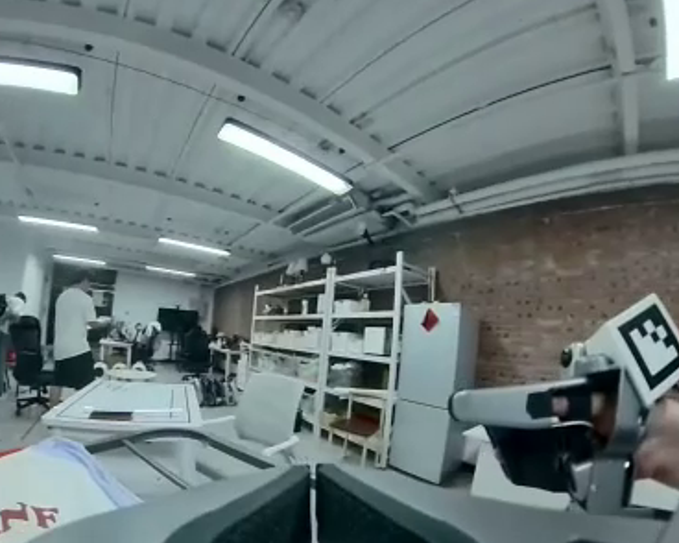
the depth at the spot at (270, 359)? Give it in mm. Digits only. 3933
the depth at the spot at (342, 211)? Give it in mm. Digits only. 3301
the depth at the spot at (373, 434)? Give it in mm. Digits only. 2046
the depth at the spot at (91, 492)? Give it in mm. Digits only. 197
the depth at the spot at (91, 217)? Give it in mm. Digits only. 3738
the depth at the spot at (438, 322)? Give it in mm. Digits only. 2238
